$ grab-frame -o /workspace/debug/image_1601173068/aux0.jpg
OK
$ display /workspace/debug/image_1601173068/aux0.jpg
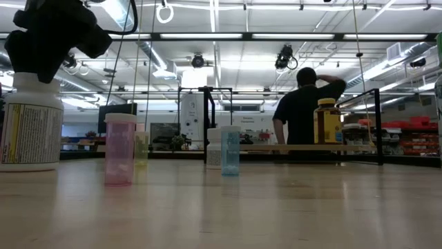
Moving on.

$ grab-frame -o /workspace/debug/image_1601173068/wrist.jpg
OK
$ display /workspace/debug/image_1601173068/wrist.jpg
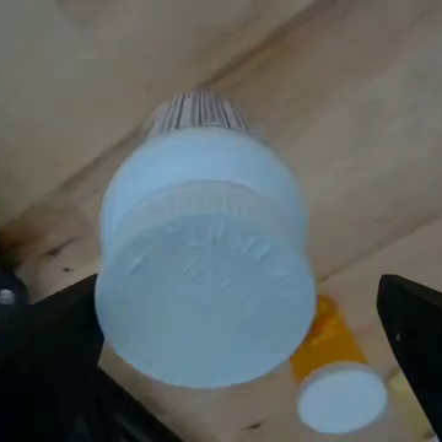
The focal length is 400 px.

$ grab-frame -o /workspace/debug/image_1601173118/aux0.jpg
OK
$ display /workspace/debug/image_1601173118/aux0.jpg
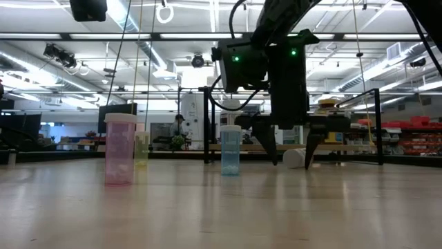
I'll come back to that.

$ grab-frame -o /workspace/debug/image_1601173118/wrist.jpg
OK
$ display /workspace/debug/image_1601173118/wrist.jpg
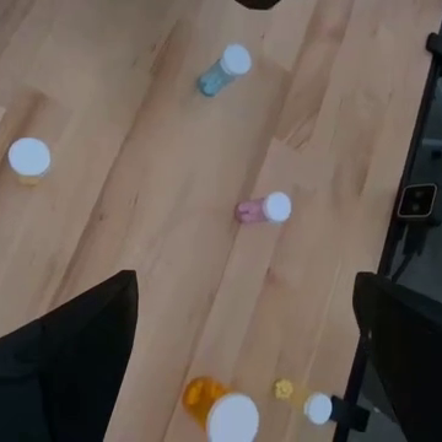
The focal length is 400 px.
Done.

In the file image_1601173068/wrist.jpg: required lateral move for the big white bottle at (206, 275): Left.
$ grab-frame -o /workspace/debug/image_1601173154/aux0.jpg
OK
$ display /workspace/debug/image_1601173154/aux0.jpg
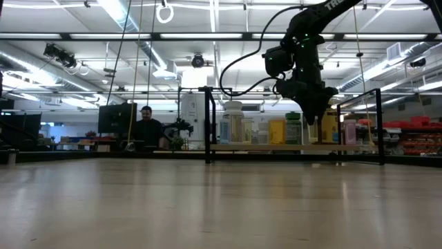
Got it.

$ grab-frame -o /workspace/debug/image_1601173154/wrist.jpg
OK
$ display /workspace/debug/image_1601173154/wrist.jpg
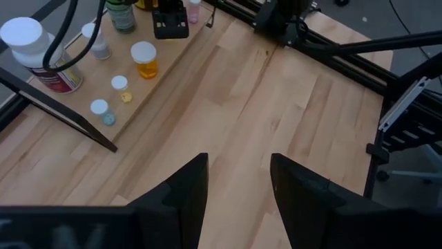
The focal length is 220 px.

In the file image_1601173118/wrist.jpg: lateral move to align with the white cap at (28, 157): Left: 0.136 metres.
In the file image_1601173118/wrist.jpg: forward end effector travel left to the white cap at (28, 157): 0.166 metres.
